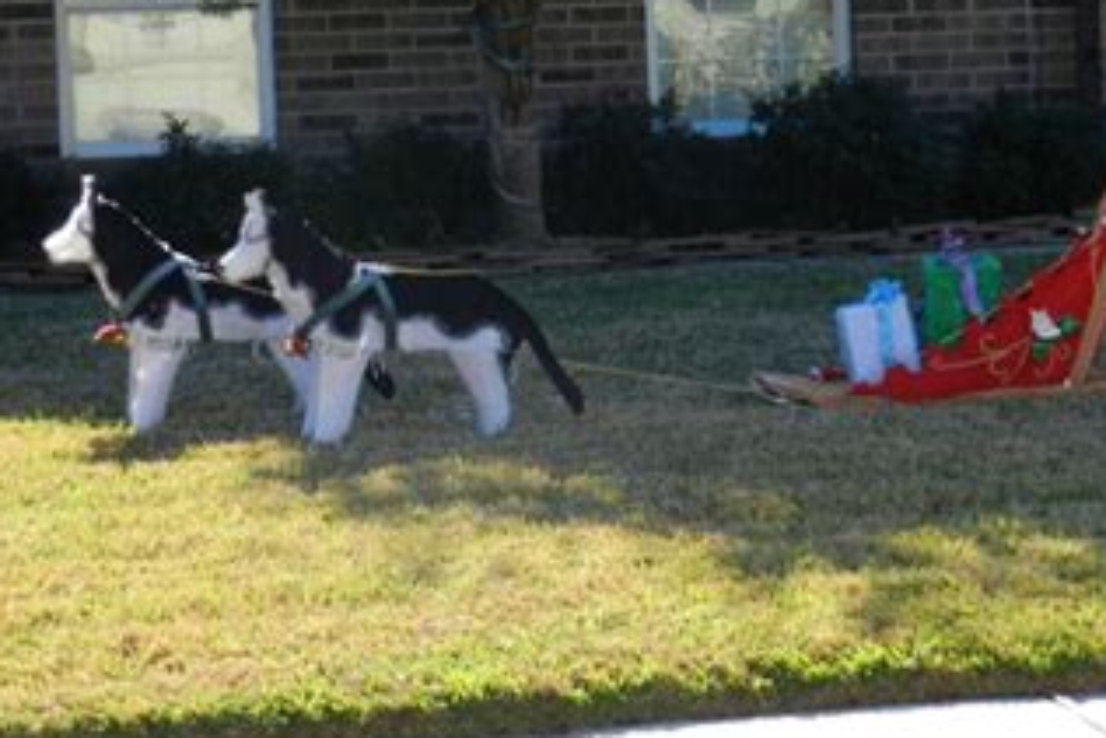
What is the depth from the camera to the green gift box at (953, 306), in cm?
1030.5
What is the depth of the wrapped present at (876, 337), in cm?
1015.6
